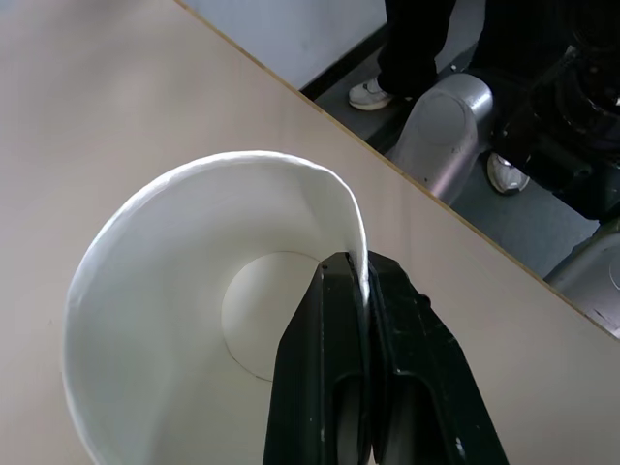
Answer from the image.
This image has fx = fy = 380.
The point at column 387, row 100 sits 1.159 metres from the camera.
The point at column 511, row 180 lies at roughly 1.127 metres from the camera.
Relative to the camera, the point at column 227, row 38 sits at a depth of 0.349 metres.
Between the point at column 387, row 100 and the point at column 453, row 77, the distance is 0.828 metres.
From the lens, the point at column 419, row 207 is about 0.271 metres away.
The distance from the camera to the point at column 453, row 77 is 0.376 metres.
From the viewpoint of this photo, the point at column 604, row 251 is 0.347 metres away.
